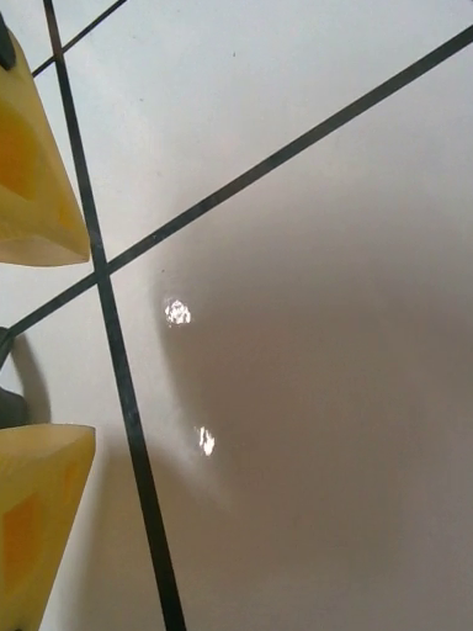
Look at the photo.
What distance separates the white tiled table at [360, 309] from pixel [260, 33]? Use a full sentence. distance from the white tiled table at [360, 309] to pixel [260, 33] is roughly 3.2 in
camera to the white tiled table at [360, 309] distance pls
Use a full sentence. The picture puts the white tiled table at [360, 309] at a depth of 3.3 in.
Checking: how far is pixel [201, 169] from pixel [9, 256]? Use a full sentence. In the real scene, pixel [201, 169] and pixel [9, 256] are separated by 2.0 in, point to point.
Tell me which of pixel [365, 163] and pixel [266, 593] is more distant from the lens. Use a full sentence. Of pixel [365, 163] and pixel [266, 593], the one sitting further away is pixel [365, 163].
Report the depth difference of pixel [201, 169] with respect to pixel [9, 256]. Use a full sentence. Pixel [201, 169] sits deeper in the scene than pixel [9, 256], by 1.2 in.
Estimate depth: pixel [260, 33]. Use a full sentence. From where the picture was taken, pixel [260, 33] is about 4.9 in away.
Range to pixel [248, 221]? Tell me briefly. The z-distance from the camera to pixel [248, 221] is 4.1 in.
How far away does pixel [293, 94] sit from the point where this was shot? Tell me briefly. Pixel [293, 94] has a depth from the camera of 4.4 in.
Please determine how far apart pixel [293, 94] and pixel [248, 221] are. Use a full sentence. The actual distance between pixel [293, 94] and pixel [248, 221] is close to 1.3 in.
